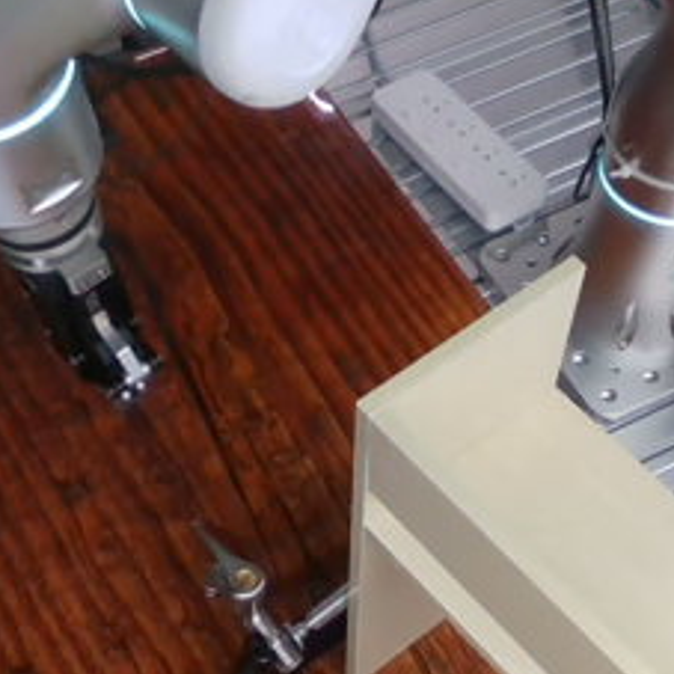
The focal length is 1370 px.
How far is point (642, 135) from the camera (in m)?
1.053
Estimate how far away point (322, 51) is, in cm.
65.6
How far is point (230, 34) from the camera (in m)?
0.620
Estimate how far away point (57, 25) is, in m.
0.699
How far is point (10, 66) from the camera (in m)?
0.674
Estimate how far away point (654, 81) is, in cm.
101.5
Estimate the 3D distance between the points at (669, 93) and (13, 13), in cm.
54.1
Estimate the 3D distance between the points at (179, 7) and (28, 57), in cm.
9.4
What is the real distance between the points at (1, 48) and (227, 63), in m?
0.117
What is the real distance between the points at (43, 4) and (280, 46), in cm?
12.0
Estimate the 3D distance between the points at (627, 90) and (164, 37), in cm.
50.4
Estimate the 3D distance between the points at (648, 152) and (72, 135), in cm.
50.4
